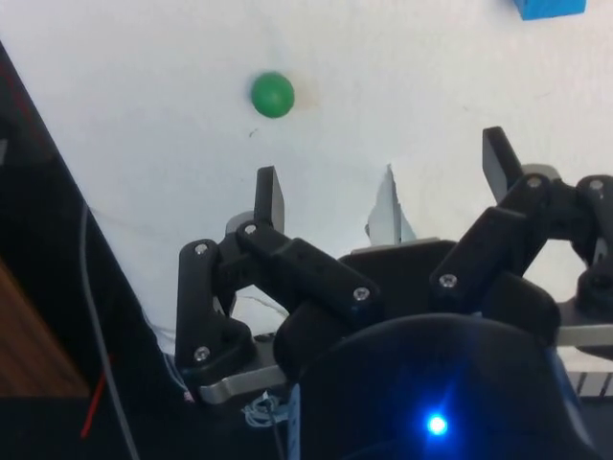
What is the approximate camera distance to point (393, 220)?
718 millimetres

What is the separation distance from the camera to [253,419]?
1037 millimetres

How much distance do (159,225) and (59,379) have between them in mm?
536

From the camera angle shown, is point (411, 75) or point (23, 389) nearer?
point (411, 75)

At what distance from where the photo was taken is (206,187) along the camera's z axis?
700 millimetres

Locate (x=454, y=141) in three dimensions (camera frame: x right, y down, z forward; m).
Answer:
(0.158, -0.107, 0.631)

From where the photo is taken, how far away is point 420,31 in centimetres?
54.7

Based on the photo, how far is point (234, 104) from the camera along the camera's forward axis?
61.5cm

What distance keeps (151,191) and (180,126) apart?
107mm

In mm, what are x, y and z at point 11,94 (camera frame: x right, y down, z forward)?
(-786, -387, 1559)

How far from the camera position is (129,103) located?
0.623 meters

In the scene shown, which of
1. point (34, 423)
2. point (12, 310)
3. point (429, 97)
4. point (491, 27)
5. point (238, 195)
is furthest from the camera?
point (34, 423)

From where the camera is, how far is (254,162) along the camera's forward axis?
668 mm

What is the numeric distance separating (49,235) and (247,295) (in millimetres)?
844

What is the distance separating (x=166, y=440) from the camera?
1.071 meters

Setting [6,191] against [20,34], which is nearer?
[20,34]

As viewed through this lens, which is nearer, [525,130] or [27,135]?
[525,130]

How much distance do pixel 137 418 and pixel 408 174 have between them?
0.744 metres

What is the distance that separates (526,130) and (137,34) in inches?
15.98

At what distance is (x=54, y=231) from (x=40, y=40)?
3.220ft

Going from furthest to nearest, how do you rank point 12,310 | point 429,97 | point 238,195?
point 12,310
point 238,195
point 429,97

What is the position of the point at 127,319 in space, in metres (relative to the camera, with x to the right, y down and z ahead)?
(-0.388, 0.170, 1.259)

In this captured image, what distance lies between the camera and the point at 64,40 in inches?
22.73
